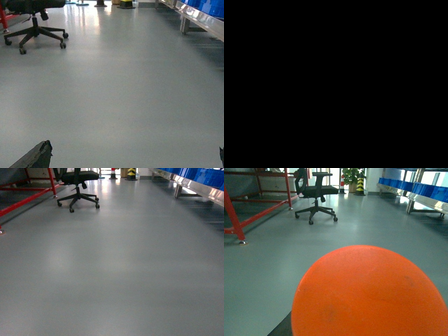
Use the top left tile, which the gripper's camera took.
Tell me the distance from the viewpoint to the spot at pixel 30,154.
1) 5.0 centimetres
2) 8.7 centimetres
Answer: 2
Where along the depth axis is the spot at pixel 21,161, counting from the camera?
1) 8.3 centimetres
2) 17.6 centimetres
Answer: 1
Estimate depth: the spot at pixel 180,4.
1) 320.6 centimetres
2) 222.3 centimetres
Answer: 2
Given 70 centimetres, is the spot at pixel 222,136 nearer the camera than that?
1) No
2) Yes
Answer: 1
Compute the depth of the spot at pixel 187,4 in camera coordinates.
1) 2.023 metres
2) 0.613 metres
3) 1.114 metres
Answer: 1
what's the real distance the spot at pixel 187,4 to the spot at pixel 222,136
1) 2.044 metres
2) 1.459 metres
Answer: 2
